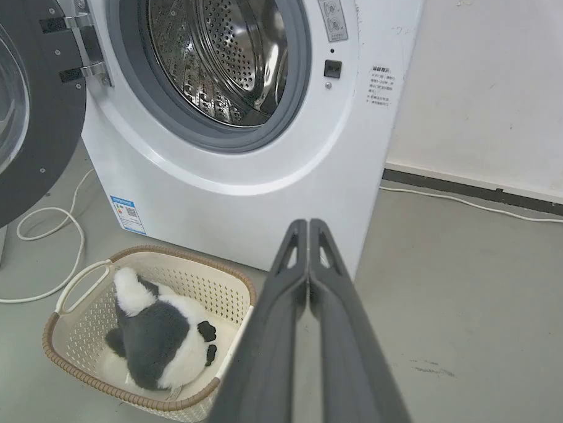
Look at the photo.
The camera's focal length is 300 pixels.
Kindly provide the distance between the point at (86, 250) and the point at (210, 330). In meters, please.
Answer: 0.472
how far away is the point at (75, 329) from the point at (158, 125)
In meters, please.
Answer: 0.377
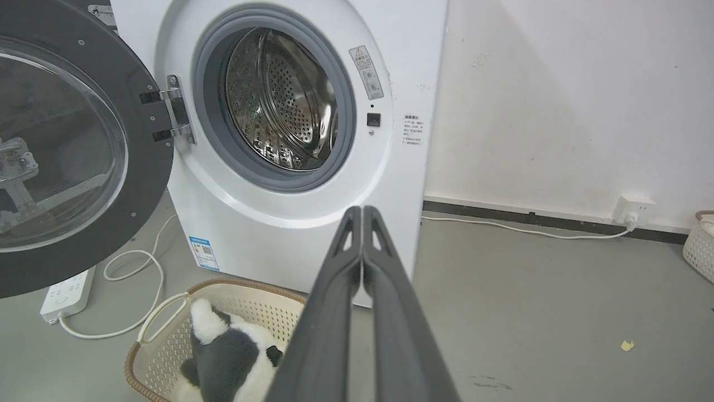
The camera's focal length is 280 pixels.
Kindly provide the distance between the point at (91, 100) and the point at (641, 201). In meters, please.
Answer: 1.394
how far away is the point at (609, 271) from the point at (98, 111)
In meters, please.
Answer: 1.262
